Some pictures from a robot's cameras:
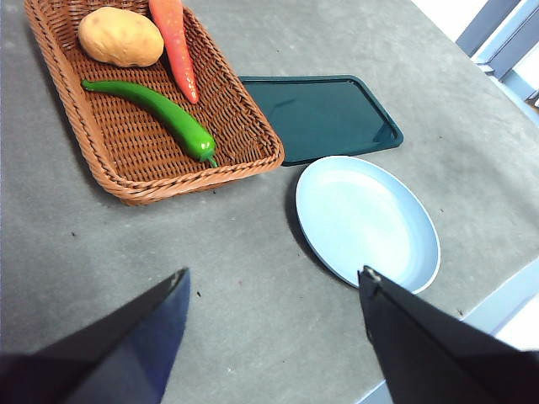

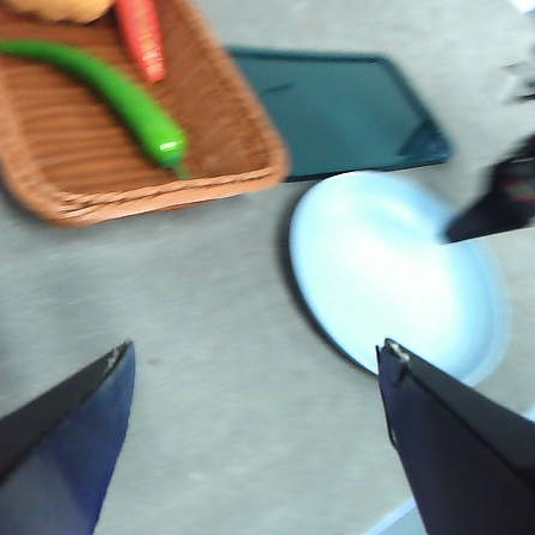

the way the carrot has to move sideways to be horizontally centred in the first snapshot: right.
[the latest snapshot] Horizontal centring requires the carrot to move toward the right.
